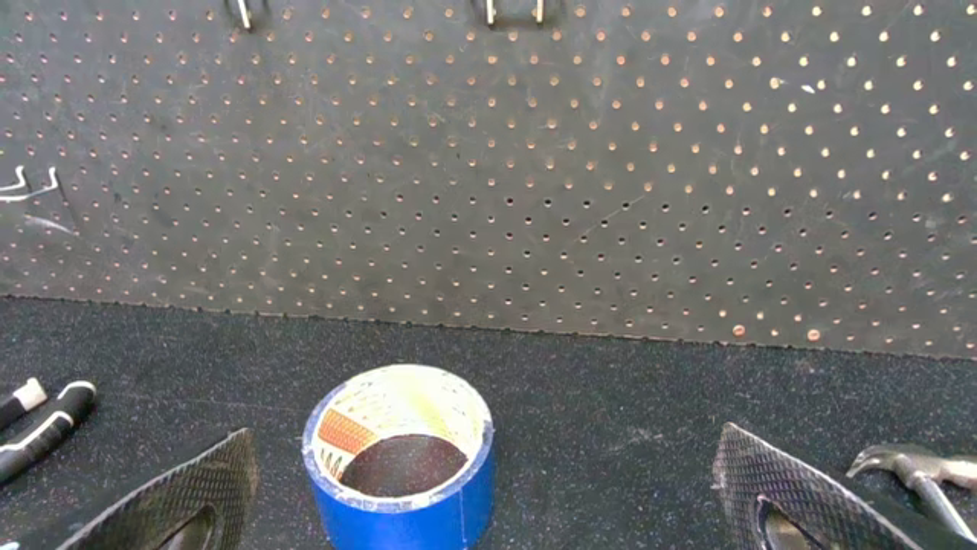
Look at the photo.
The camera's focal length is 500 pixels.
Is the tape roll located left or right of the gripper in the camera view?
1. right
2. left
Answer: 2
In comparison with the pegboard at <660, 168>, is the tape roll positioned left or right in the photo?
1. left
2. right
Answer: 1
To land on the tape roll, should the pegboard at <660, 168> move up or down on screen?
1. down
2. up
Answer: 1
